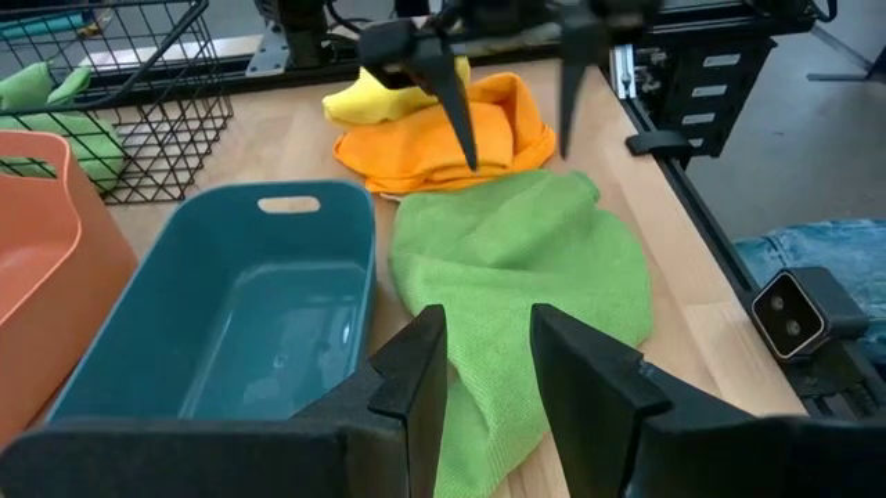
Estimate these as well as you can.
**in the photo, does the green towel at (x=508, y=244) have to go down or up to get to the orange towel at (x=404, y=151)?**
up

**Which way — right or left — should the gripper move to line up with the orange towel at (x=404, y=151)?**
left

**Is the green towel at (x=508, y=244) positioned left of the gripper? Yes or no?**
no

